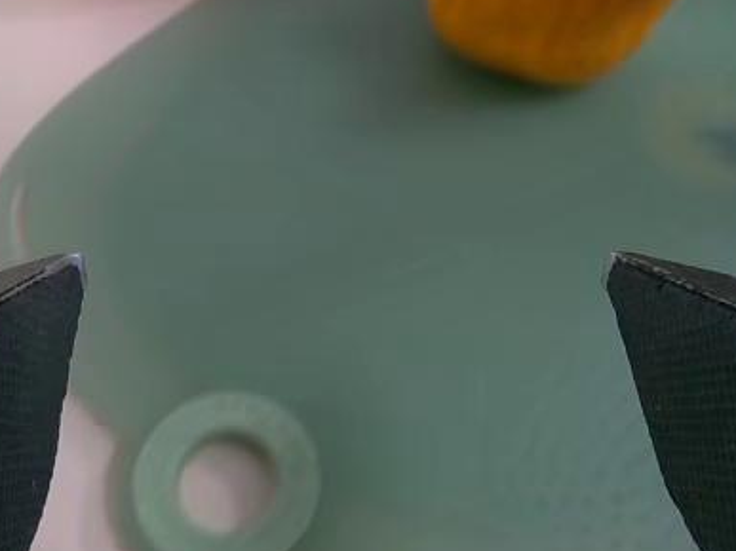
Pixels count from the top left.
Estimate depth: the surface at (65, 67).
approximately 8.2 in
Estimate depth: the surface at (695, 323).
approximately 3.4 in
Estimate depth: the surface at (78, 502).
approximately 5.4 in
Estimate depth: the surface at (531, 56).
approximately 8.2 in
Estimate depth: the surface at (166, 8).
approximately 9.1 in
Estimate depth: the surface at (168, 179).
approximately 7.3 in
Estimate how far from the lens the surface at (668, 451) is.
approximately 3.7 in
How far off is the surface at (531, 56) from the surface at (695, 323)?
approximately 5.5 in
